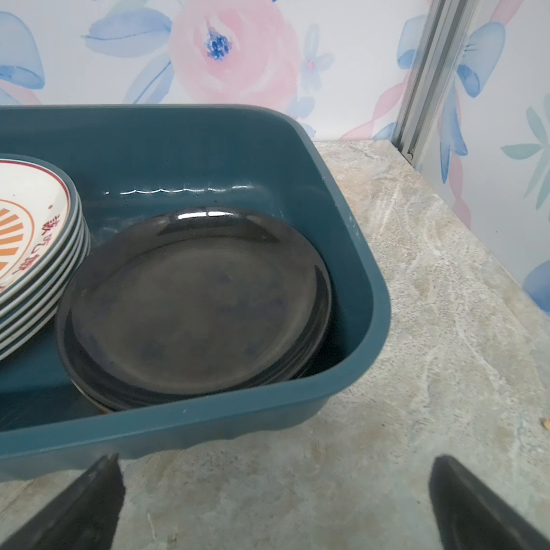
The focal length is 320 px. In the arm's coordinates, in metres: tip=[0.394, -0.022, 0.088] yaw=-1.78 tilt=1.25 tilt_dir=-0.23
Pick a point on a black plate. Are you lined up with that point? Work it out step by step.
Black plate: at (193, 311)
Where the gripper would land, going straight down: (272, 534)
Gap right in the picture ≈ -0.052 m
Gap up in the picture ≈ 0.098 m
Picture right, in the arm's axes = (cos(yaw), sin(yaw)) = (cos(-1.78), sin(-1.78)) = (-0.208, -0.978)
Picture up, in the arm's axes = (-sin(yaw), cos(yaw)) = (0.978, -0.208)
Move = gap right * picture right + gap up * picture up = -0.052 * (-0.208, -0.978) + 0.098 * (0.978, -0.208) = (0.107, 0.030) m
Target = tip + move = (0.394, -0.022) + (0.107, 0.030) = (0.501, 0.008) m
Distance to move = sqrt(0.107^2 + 0.030^2) = 0.111 m
Lined up (within 0.02 m)? 0.111 >= 0.02, so no
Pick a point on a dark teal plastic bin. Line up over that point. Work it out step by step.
Dark teal plastic bin: at (148, 161)
Where the gripper would land, going straight down: (272, 534)
Gap right in the picture ≈ -0.115 m
Gap up in the picture ≈ 0.240 m
Picture right, in the arm's axes = (cos(yaw), sin(yaw)) = (cos(-1.78), sin(-1.78)) = (-0.208, -0.978)
Picture up, in the arm's axes = (-sin(yaw), cos(yaw)) = (0.978, -0.208)
Move = gap right * picture right + gap up * picture up = -0.115 * (-0.208, -0.978) + 0.240 * (0.978, -0.208) = (0.259, 0.063) m
Target = tip + move = (0.394, -0.022) + (0.259, 0.063) = (0.653, 0.041) m
Distance to move = sqrt(0.259^2 + 0.063^2) = 0.267 m
Lined up before the move (within 0.02 m)? 0.267 >= 0.02, so no
